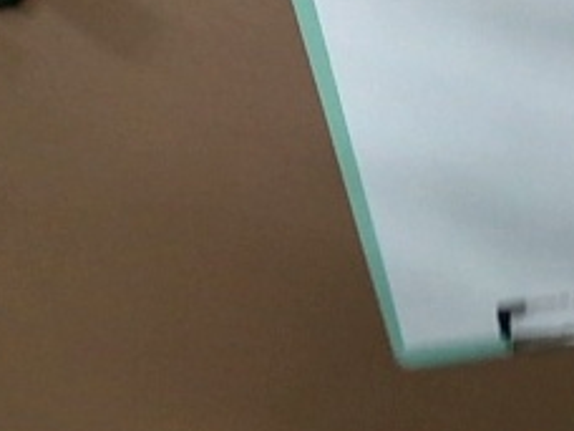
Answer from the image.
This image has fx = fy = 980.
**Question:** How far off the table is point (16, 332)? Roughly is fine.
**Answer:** Approx. 0 inches

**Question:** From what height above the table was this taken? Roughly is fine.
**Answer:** Approx. 19 inches

